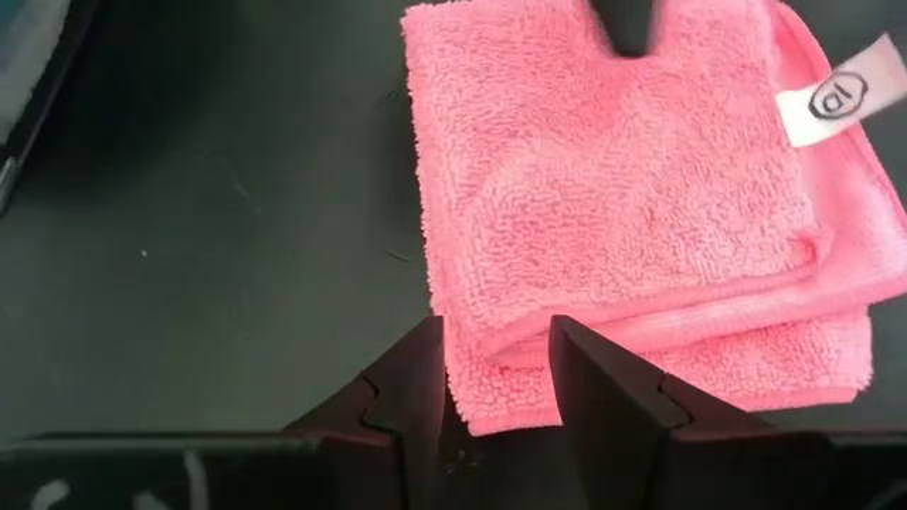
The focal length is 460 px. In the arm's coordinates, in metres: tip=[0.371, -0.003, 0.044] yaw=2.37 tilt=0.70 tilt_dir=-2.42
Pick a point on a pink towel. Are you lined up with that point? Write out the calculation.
Pink towel: at (631, 211)
Going straight down, the gripper lands at: (485, 356)
Offset right in the picture ≈ 0.047 m
Offset up in the picture ≈ 0.046 m
Picture right, in the arm's axes = (cos(yaw), sin(yaw)) = (cos(2.37), sin(2.37)) = (-0.717, 0.697)
Picture up, in the arm's axes = (-sin(yaw), cos(yaw)) = (-0.697, -0.717)
Move = offset right · picture right + offset up · picture up = 0.047 · (-0.717, 0.697) + 0.046 · (-0.697, -0.717) = (-0.066, 0.000) m
Goal = tip + move = (0.371, -0.003) + (-0.066, 0.000) = (0.305, -0.003) m
Distance to move = √((-0.066)² + 0.000²) = 0.066 m
Lined up (within 0.02 m)? 0.066 ≥ 0.02, so no
